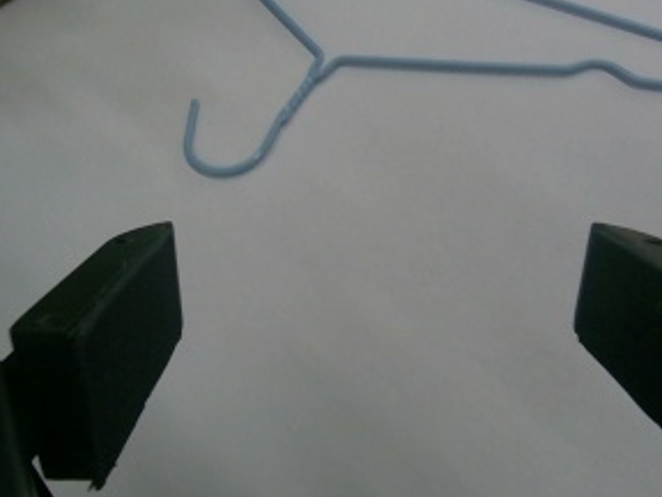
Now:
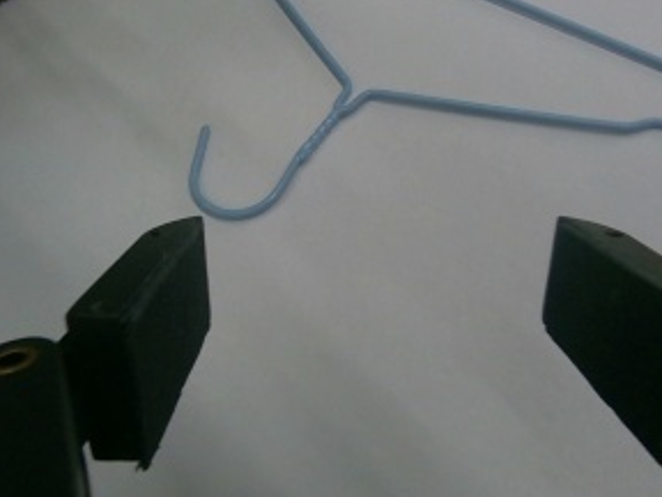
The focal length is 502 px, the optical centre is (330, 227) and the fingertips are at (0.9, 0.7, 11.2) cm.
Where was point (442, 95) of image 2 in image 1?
[404, 56]
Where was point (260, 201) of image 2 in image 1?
[249, 158]
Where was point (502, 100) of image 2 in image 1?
[457, 55]
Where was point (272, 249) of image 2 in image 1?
[262, 198]
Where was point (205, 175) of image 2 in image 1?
[197, 139]
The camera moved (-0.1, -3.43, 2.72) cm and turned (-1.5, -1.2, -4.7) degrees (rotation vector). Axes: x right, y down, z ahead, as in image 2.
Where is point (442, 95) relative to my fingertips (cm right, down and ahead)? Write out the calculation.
Same point in image 1: (404, 56)
Lens distortion: small
Corrected for the turn = (404, 56) rotated by (1.5, 1.2, 4.7) degrees = (430, 48)
Shift in y = 48 - 95 = -47 px
Pixels from centre = 48 - 227 = -179 px
Depth = (focal length * move down - pixels from centre * move ahead) / shift = (502 * (-3.43) - (-179) * 2.72) / (-47) = (-1721.86 - (-486.88)) / (-47) = -1234.98 / (-47) = 26.3 cm
Right of the camera = (x - centre x) * depth / focal length = (442 - 330) * 26.3 / 502 = 5.9 cm
Down from the camera = (y - centre y) * depth / focal length = (95 - 227) * 26.3 / 502 = -6.9 cm
Offset = (right, down, depth) - fingertips = (5.9, -6.9, 26.3) - (0.9, 0.7, 11.2) = (5.0, -7.6, 15.1) cm
Would the fingertips close on that exact spot? no
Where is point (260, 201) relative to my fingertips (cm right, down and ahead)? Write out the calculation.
Same point in image 1: (249, 158)
Lens distortion: small
Corrected for the turn = (249, 158) rotated by (1.5, 1.2, 4.7) degrees = (266, 139)
Shift in y = 139 - 201 = -62 px
Pixels from centre = 139 - 227 = -88 px
Depth = (focal length * move down - pixels from centre * move ahead) / shift = (502 * (-3.43) - (-88) * 2.72) / (-62) = (-1721.86 - (-239.36)) / (-62) = -1482.5 / (-62) = 23.9 cm
Right of the camera = (x - centre x) * depth / focal length = (260 - 330) * 23.9 / 502 = -3.3 cm
Down from the camera = (y - centre y) * depth / focal length = (201 - 227) * 23.9 / 502 = -1.2 cm
Offset = (right, down, depth) - fingertips = (-3.3, -1.2, 23.9) - (0.9, 0.7, 11.2) = (-4.2, -1.9, 12.7) cm
Would the fingertips close on that exact spot? no
